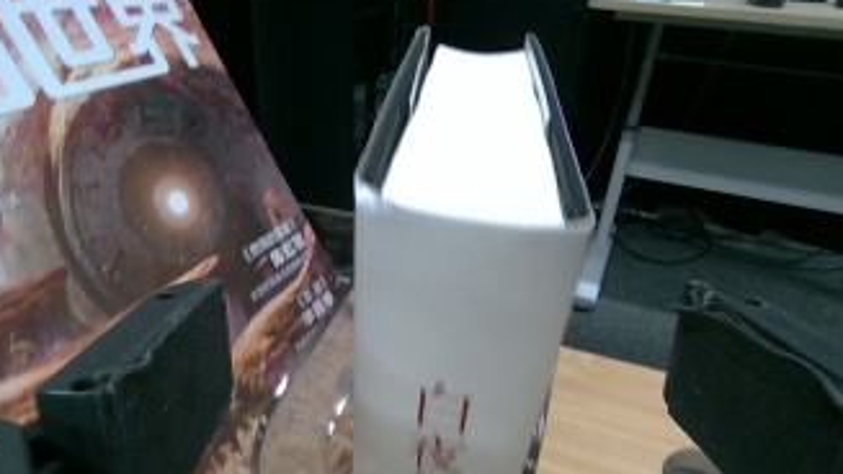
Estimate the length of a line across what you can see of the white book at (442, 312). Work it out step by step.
True size ≈ 3.9 cm
Opposite edges: (353, 312), (570, 314)
Size in the image = √((570 - 353)² + (314 - 312)²) = 217 px
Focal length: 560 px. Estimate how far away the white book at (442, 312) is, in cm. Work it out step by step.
Depth = focal length · true size / size in the image = 560 · 3.9 / 217 = 10.1 cm
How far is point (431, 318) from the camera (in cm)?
9.4
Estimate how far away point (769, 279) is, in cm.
162.7
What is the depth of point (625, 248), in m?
1.757
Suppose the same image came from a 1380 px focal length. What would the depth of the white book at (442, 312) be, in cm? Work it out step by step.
Depth = focal length · true size / size in the image = 1380 · 3.9 / 217 = 24.8 cm
